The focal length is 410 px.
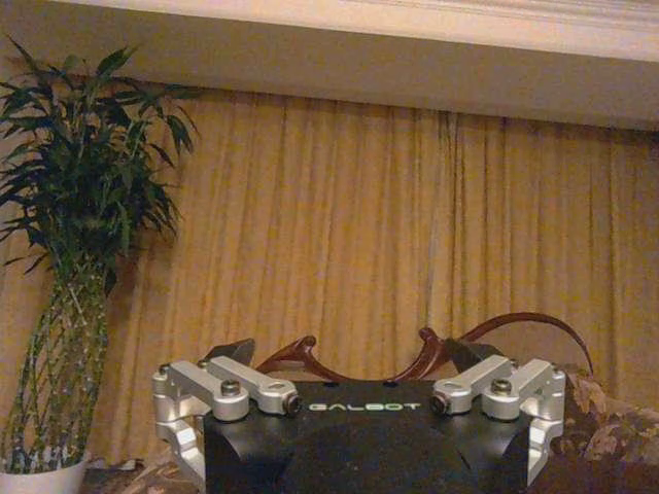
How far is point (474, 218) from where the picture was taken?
255.2 centimetres

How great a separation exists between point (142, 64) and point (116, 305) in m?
1.385

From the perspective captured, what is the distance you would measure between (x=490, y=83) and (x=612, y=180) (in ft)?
3.883

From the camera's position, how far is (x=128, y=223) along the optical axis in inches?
67.40

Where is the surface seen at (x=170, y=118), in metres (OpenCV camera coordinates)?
(-0.785, -0.651, 1.971)

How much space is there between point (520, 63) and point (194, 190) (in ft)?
6.288

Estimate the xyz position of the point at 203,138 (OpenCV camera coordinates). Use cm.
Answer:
(-79.9, -71.1, 252.9)

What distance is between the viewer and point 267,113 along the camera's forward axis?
101.22 inches

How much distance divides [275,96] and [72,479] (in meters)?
2.258

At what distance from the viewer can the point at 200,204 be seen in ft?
8.117

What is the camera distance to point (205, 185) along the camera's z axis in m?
2.490

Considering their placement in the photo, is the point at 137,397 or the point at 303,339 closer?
the point at 303,339

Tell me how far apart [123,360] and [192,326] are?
423 mm

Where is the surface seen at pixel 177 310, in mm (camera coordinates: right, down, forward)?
(-905, 345, 2386)

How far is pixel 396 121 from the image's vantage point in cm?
260.7

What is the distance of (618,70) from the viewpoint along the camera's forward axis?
1950mm

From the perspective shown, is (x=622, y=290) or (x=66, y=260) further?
(x=622, y=290)

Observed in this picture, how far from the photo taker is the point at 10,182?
5.150ft

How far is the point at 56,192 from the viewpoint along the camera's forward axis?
1.616 metres

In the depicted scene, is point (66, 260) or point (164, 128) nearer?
point (66, 260)

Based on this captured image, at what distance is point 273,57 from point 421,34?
2.485 feet
